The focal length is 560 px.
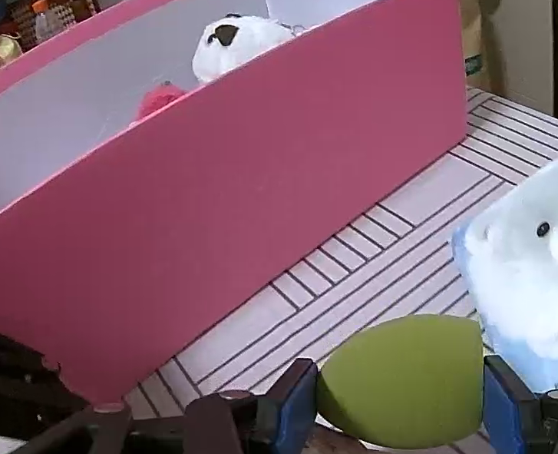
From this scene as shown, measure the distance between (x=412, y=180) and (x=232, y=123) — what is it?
131 mm

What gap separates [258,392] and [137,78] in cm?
26.8

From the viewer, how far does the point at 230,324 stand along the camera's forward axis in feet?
0.906

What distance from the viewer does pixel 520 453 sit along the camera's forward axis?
0.093 meters

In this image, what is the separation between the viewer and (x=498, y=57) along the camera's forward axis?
1.315 m

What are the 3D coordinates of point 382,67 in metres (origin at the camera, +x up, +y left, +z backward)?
(0.080, -0.050, -0.273)

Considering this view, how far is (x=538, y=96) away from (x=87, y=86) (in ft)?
3.873

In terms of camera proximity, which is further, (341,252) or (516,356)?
(341,252)

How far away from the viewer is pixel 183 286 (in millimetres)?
256

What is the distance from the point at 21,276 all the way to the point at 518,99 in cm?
136.6

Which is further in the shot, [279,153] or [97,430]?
[279,153]

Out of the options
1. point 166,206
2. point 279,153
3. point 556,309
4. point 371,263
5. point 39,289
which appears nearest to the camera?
point 556,309

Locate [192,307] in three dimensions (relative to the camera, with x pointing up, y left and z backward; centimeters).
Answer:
(-3.7, 4.1, -26.4)

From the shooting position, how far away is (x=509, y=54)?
4.194 ft

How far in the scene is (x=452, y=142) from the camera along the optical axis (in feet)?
1.088

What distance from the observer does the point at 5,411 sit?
0.526ft

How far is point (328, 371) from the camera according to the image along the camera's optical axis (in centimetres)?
14.4

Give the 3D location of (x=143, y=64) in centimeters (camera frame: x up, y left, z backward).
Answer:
(12.0, 10.5, -41.0)

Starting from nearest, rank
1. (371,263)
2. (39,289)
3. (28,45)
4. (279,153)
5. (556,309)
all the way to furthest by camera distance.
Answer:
1. (556,309)
2. (39,289)
3. (279,153)
4. (371,263)
5. (28,45)

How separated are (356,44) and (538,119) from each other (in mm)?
153

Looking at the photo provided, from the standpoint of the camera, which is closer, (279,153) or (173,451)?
(173,451)

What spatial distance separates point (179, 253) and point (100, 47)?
215 mm

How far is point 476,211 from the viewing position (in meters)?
0.289
